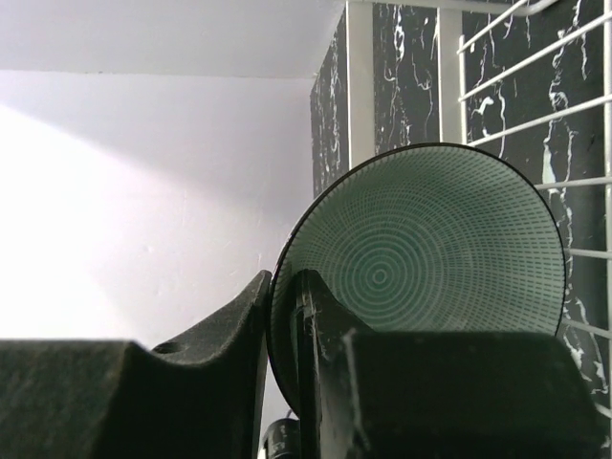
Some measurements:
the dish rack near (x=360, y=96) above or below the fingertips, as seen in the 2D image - Above
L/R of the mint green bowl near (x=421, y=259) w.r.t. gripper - Right
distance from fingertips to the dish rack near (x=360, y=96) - 4 inches
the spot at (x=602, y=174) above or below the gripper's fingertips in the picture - Above
